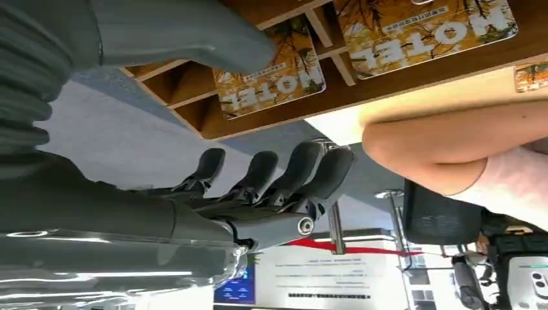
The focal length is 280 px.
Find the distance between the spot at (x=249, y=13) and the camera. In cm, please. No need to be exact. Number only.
14
